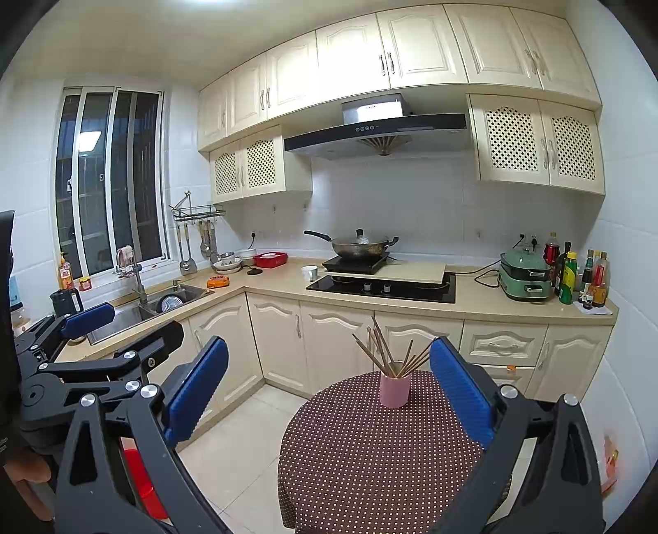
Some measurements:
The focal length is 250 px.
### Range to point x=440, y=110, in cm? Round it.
Roughly 104 centimeters.

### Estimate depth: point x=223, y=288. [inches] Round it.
Estimated at 54 inches.

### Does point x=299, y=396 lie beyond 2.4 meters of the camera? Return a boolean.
false

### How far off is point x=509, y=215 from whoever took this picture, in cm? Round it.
Looks like 111 centimeters.

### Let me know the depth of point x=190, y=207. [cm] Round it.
Approximately 158 centimeters.

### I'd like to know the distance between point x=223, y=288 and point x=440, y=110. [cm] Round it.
I'd say 154 centimeters.

